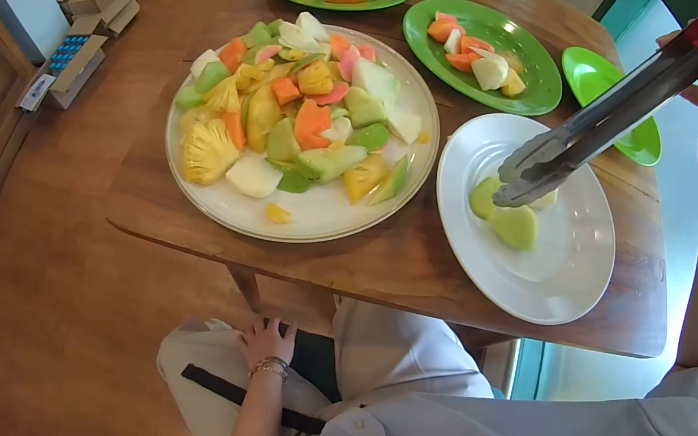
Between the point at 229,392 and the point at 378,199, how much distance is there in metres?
0.334

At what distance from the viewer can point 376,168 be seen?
304mm

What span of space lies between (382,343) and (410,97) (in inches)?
13.20

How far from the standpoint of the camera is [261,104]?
0.296 m

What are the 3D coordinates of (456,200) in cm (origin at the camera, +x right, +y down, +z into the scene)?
(9.5, -1.6, 29.6)

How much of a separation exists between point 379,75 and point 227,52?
0.166 meters

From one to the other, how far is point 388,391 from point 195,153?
37.9 cm

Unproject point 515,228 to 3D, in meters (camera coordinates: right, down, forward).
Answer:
(0.153, 0.007, 0.294)

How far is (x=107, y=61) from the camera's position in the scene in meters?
1.419

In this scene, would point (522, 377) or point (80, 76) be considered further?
point (80, 76)

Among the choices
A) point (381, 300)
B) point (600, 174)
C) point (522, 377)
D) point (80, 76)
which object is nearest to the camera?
point (381, 300)

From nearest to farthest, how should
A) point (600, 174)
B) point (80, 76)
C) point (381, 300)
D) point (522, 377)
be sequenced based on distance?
point (381, 300) < point (600, 174) < point (522, 377) < point (80, 76)

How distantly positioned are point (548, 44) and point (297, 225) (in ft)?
1.701

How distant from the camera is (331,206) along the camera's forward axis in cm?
29.2

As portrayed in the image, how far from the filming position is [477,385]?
1.396 ft

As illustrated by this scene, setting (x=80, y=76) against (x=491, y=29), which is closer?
(x=491, y=29)

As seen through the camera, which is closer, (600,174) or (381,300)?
(381,300)

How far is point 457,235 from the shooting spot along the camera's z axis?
282 millimetres

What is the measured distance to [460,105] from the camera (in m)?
0.371

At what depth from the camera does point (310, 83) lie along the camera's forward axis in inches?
11.42

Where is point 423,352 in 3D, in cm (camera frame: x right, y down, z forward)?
(10.6, 18.6, 45.2)

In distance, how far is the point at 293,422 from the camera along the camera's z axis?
0.395 m

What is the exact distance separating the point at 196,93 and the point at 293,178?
0.137m
